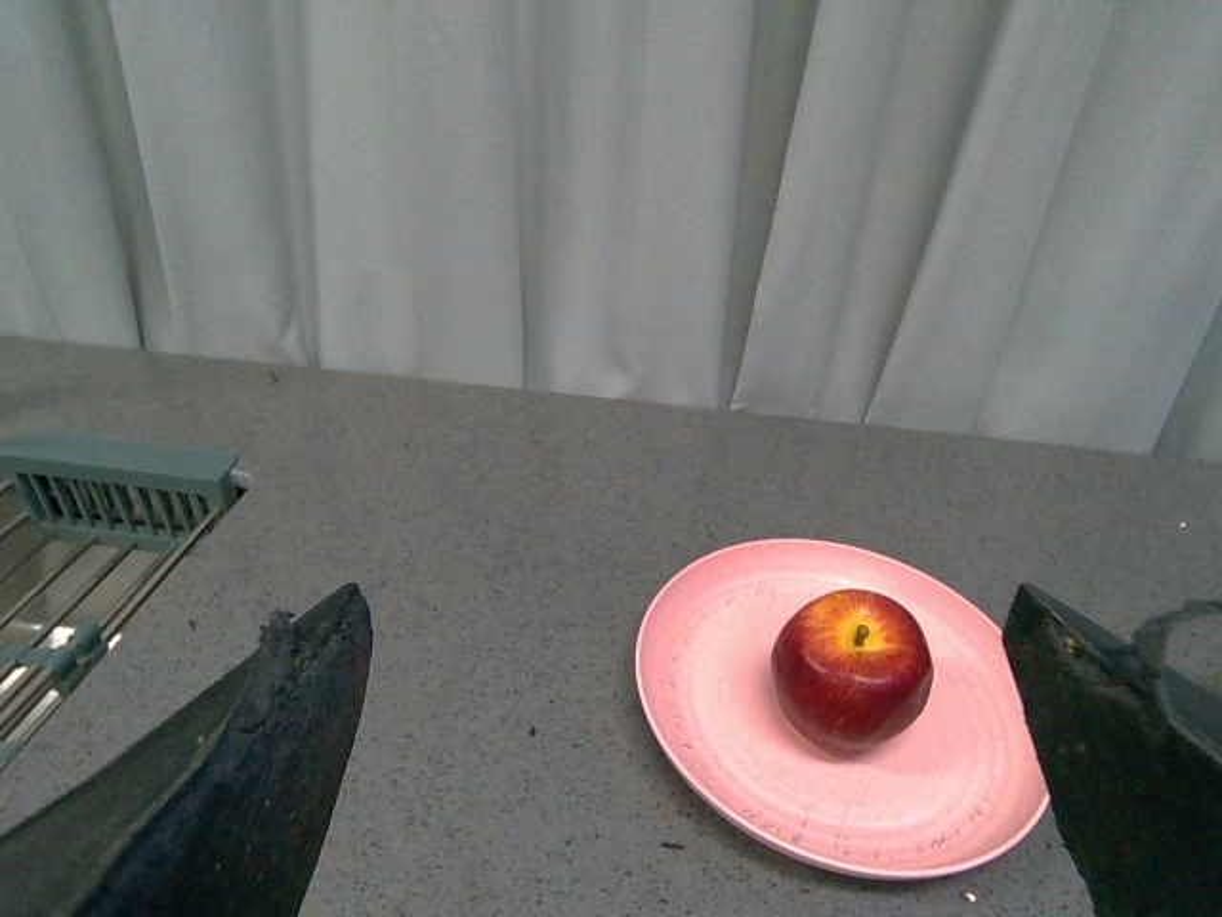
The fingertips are 28 cm off the table.
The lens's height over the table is 35 cm.
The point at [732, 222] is 18 cm above the table.
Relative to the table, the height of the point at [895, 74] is 30 cm.
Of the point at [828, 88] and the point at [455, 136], the point at [455, 136] is lower.
